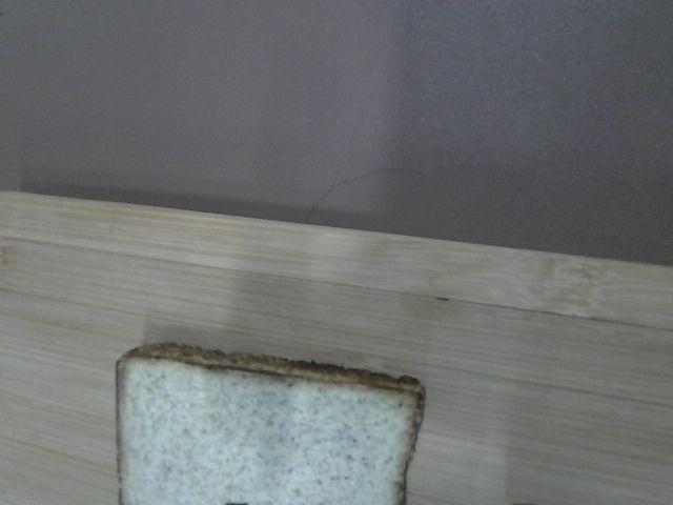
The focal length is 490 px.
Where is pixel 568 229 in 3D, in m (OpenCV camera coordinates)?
(0.078, -0.007, 0.165)

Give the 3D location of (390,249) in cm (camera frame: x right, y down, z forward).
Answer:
(1.8, 0.0, 16.4)

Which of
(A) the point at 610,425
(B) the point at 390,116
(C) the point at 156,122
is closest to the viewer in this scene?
(A) the point at 610,425

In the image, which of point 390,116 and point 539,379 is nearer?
point 539,379

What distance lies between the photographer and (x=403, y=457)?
15.3cm

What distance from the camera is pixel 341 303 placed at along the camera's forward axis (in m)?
0.169

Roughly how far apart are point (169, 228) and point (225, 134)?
0.044m

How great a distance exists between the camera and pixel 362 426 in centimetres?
15.4

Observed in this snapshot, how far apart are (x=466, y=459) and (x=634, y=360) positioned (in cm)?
6.1

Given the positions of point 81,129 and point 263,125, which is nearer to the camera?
point 263,125

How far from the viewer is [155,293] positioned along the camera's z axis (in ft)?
0.616

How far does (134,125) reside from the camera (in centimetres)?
20.7

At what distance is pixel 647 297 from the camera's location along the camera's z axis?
0.145 meters

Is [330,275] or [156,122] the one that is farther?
[156,122]

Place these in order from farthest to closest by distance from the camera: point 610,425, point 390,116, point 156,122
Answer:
point 156,122
point 390,116
point 610,425

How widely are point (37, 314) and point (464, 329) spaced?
0.172m

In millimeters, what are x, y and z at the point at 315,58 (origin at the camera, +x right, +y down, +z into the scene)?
(-8, -74, 186)

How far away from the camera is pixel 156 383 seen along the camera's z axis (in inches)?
6.74

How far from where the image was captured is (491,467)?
0.158 meters

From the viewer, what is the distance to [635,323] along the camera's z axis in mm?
146

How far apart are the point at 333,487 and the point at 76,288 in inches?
5.02

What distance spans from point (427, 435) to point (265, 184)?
110mm

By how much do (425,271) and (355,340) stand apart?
1.32 inches
